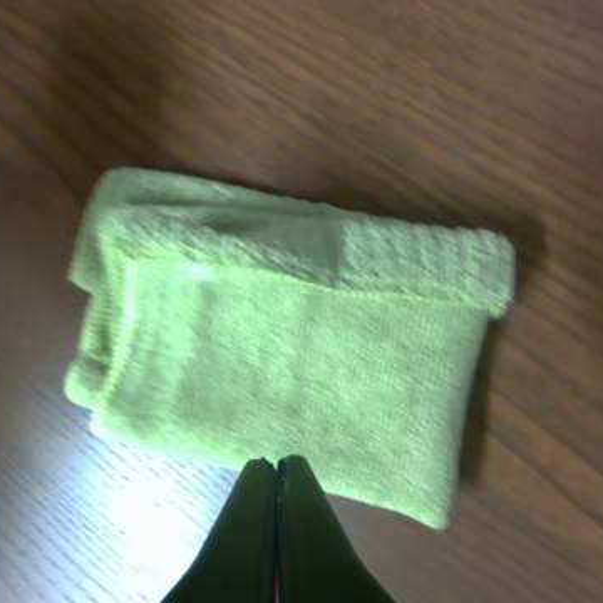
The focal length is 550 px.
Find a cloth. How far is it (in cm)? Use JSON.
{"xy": [290, 312], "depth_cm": 20.3}
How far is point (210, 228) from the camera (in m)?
0.210
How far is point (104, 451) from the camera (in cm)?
25.2
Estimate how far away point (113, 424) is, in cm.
21.4
